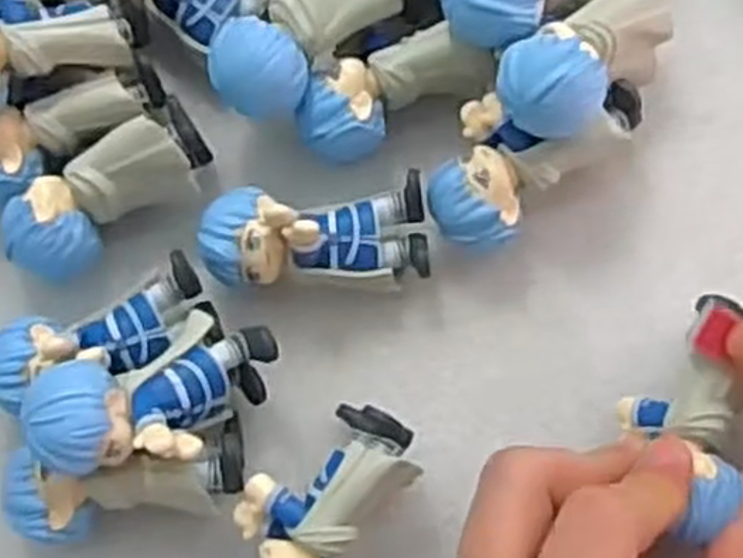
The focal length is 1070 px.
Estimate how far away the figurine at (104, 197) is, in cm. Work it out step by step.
Opposite edges: (11, 262), (195, 125)
Physical size ≈ 6.5 cm
Size in pixels = √((195 − 11)² + (262 − 125)²) = 229 px
Depth = focal length × physical size / size in pixels = 1070 × 6.5 / 229 = 30.4 cm
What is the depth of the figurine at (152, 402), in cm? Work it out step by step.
Opposite edges: (20, 404), (277, 359)
Physical size ≈ 6.5 cm
Size in pixels = √((277 − 20)² + (404 − 359)²) = 261 px
Depth = focal length × physical size / size in pixels = 1070 × 6.5 / 261 = 26.6 cm
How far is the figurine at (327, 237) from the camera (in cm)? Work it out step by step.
Opposite edges: (196, 249), (429, 225)
Physical size ≈ 6.4 cm
Size in pixels = √((429 − 196)² + (249 − 225)²) = 234 px
Depth = focal length × physical size / size in pixels = 1070 × 6.4 / 234 = 29.3 cm
